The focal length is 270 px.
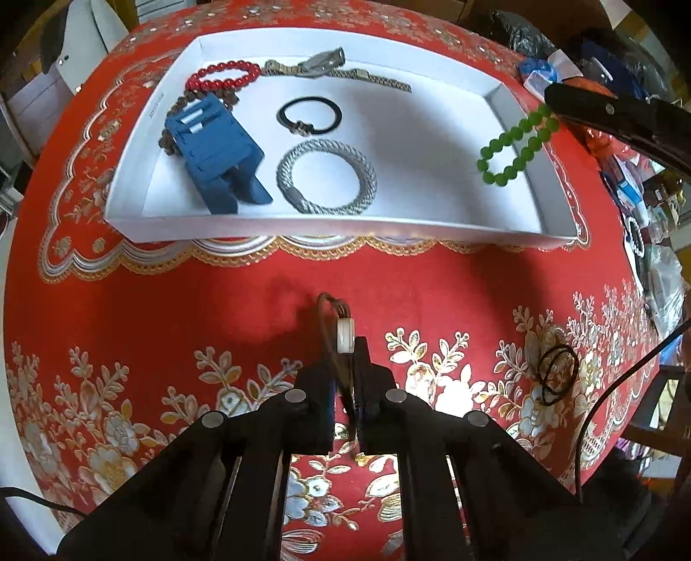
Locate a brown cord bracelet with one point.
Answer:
(331, 311)

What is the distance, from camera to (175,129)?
94 millimetres

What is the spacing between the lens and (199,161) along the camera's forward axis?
0.093m

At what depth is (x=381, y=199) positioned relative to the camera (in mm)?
158

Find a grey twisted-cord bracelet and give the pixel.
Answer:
(326,177)

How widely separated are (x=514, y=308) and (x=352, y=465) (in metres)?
0.151

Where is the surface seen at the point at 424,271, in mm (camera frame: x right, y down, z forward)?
(50, -6, 155)

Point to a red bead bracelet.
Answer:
[223, 76]

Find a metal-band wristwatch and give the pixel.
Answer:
(333, 69)

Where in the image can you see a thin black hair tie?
(557,373)

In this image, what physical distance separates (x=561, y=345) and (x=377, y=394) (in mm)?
172

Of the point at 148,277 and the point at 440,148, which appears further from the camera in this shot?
the point at 440,148

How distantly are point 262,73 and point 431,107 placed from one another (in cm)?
15.4

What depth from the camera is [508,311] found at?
162 millimetres

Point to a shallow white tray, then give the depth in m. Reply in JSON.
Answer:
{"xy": [328, 227], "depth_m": 0.130}

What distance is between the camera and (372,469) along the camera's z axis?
0.122 metres

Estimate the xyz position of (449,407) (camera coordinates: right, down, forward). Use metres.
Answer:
(0.064, 0.075, 0.138)

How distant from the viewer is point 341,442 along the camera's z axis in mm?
123

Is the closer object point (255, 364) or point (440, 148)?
point (255, 364)

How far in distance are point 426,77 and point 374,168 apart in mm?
171

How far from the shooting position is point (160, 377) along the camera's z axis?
4.40 inches

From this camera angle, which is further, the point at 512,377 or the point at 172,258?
the point at 512,377

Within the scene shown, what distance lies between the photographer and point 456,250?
0.164m
